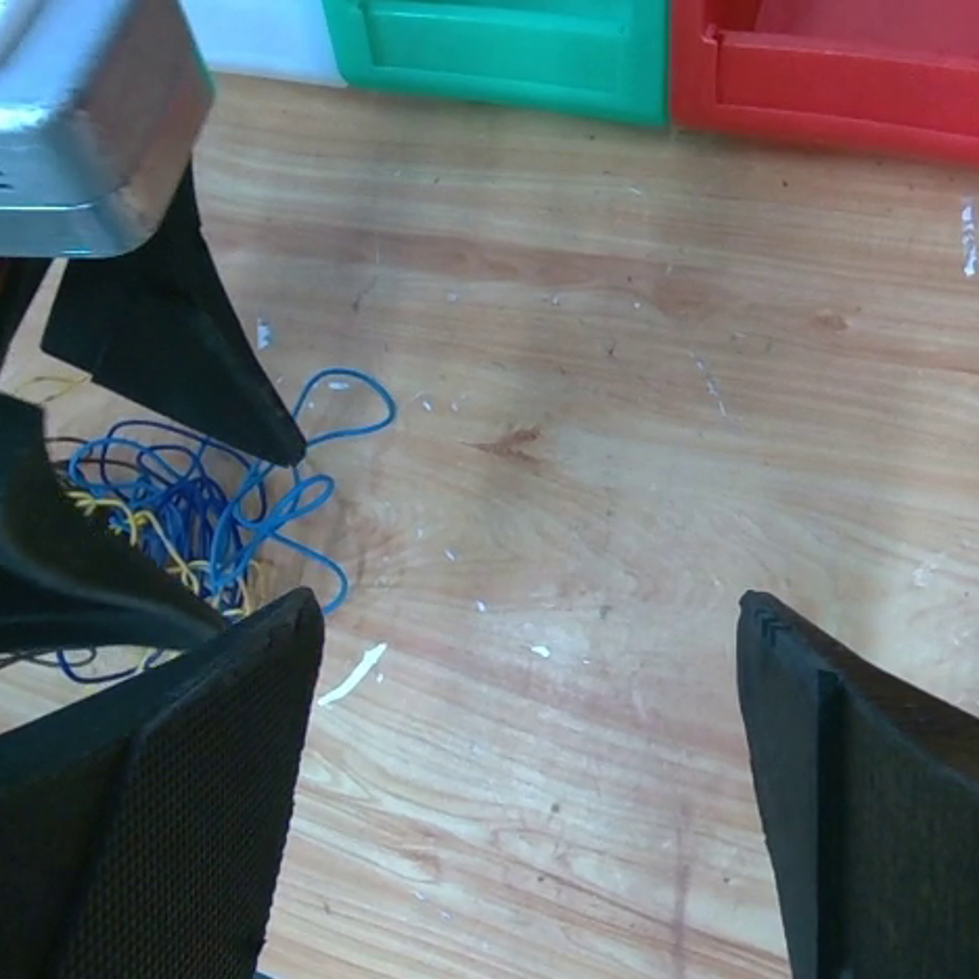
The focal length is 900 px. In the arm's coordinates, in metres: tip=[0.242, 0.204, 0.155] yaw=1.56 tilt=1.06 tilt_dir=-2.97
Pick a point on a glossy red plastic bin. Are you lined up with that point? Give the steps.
Glossy red plastic bin: at (977, 82)
Going straight down, the gripper lands at: (692, 628)
Gap right in the picture ≈ 0.087 m
Gap up in the picture ≈ 0.141 m
Picture right, in the arm's axes = (cos(yaw), sin(yaw)) = (cos(1.56), sin(1.56)) = (0.011, 1.000)
Picture up, in the arm's axes = (-sin(yaw), cos(yaw)) = (-1.000, 0.011)
Move = gap right * picture right + gap up * picture up = 0.087 * (0.011, 1.000) + 0.141 * (-1.000, 0.011) = (-0.140, 0.089) m
New position = tip + move = (0.242, 0.204) + (-0.140, 0.089) = (0.102, 0.293) m
Length of the move = sqrt((-0.140)^2 + 0.089^2) = 0.166 m
Lined up (within 0.02 m)? 0.166 >= 0.02, so no
